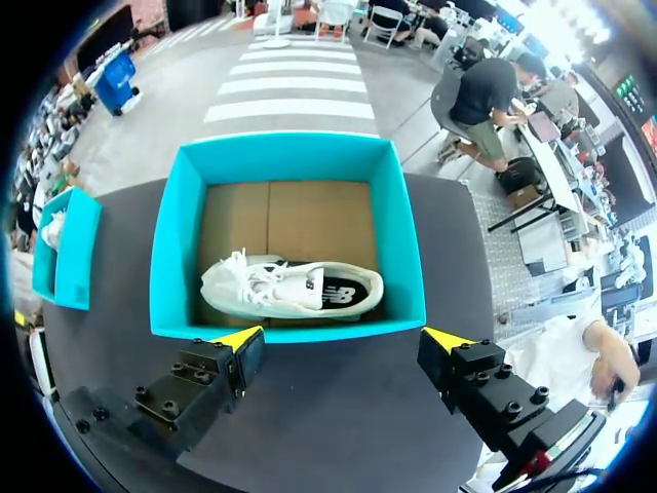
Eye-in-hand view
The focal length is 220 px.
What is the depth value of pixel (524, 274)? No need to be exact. 149 cm
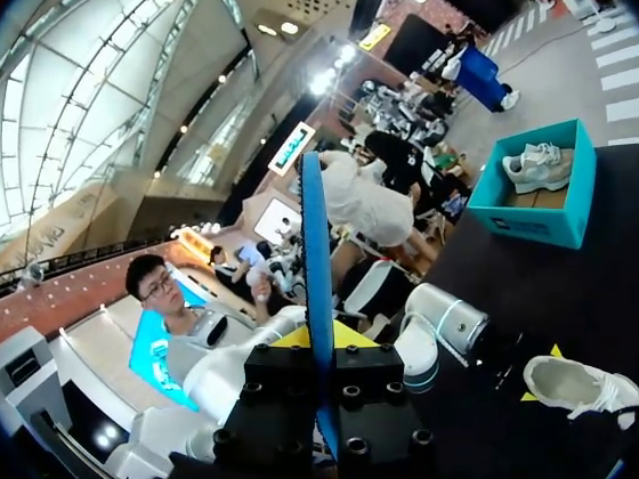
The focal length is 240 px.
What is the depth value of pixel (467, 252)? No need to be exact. 72 cm
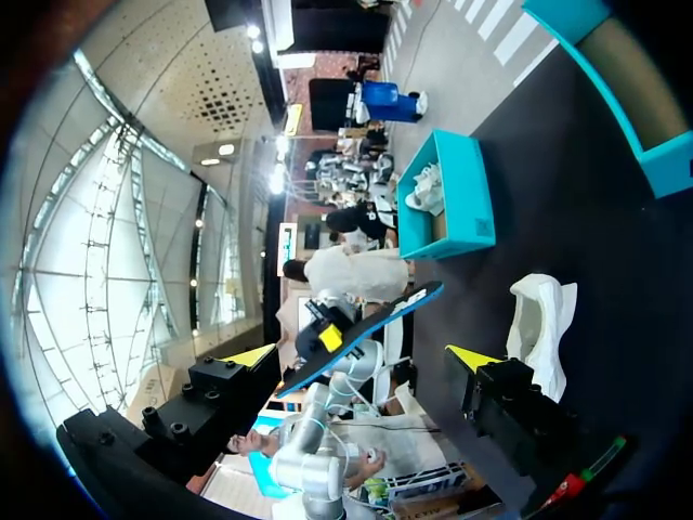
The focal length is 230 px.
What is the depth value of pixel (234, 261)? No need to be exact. 631 cm
